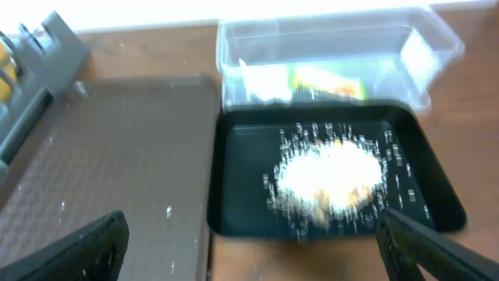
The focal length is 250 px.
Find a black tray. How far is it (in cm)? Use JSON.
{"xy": [242, 218], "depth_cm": 30.8}
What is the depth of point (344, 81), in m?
0.398
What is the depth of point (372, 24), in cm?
40.8
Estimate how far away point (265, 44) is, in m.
0.424
